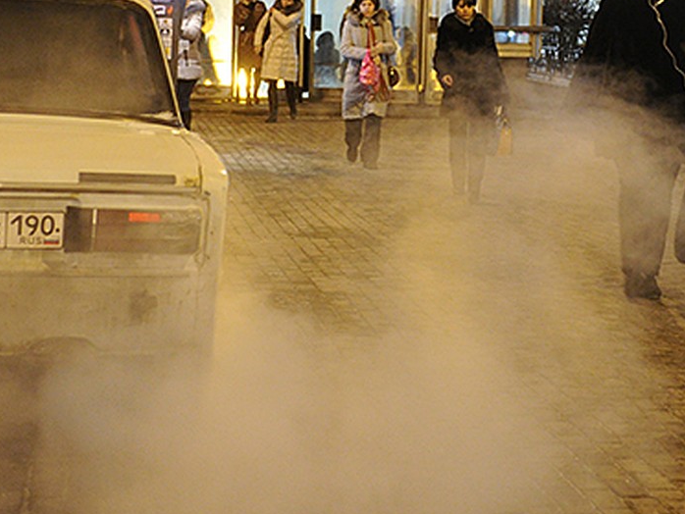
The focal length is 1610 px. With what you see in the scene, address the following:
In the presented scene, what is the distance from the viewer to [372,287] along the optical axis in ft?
30.5

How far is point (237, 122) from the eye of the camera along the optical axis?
2292 centimetres

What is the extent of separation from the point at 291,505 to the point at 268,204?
813 centimetres

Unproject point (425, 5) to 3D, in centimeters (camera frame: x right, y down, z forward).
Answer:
(131, -399, 2549)

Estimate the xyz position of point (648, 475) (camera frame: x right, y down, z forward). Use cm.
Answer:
(106, 76, 567)

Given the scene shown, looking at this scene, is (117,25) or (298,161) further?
(298,161)

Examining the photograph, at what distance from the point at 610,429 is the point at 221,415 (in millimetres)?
1503

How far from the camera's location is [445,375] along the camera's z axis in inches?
281

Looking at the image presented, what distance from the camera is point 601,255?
10.8m

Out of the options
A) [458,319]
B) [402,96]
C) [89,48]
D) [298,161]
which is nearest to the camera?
[89,48]

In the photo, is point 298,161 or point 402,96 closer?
point 298,161

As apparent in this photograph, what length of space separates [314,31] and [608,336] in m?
17.7

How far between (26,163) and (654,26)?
4.56m

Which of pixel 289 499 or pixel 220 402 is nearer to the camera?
pixel 289 499

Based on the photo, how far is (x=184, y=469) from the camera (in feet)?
17.9

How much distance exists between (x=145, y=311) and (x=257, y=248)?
17.9 ft

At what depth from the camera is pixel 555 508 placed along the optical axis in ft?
17.1

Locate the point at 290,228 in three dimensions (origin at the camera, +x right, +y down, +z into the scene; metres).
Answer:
(-0.38, -0.21, 11.73)

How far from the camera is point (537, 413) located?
6.49 m

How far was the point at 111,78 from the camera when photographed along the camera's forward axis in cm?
615

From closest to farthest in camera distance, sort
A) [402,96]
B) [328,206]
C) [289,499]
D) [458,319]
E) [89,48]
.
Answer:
[289,499]
[89,48]
[458,319]
[328,206]
[402,96]

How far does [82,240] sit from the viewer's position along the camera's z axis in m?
5.10

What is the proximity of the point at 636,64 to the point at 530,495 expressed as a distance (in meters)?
3.92
